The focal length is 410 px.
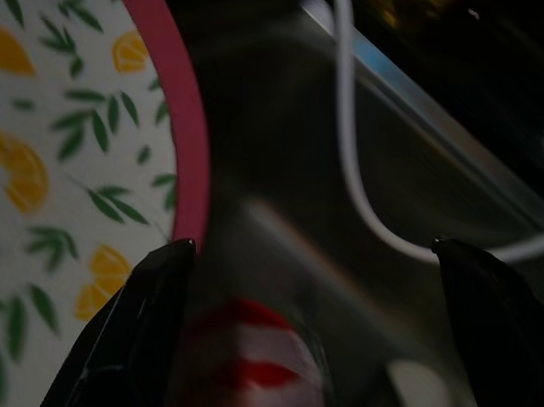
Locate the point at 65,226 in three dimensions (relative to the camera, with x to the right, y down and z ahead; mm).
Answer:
(-63, 7, 125)

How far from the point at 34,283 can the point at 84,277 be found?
0.043 feet

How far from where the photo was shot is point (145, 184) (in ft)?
0.45

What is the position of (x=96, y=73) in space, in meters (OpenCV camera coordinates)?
(-0.054, -0.040, 0.124)

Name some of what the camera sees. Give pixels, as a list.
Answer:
- red-and-white striped ball [246,376]

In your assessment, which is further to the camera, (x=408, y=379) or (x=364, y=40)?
(x=408, y=379)

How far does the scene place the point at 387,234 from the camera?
13.93 inches

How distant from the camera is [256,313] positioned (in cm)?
34.1

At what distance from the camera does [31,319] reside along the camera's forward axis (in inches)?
4.45

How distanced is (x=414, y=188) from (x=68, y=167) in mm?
284

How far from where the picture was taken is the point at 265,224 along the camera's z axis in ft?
1.29

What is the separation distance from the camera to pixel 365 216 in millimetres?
365

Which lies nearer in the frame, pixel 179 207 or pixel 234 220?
pixel 179 207

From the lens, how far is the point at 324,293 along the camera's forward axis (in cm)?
40.0

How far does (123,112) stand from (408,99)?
25.2 cm

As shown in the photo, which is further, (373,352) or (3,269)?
(373,352)

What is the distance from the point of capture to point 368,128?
0.33 m

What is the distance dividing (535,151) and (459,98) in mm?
78
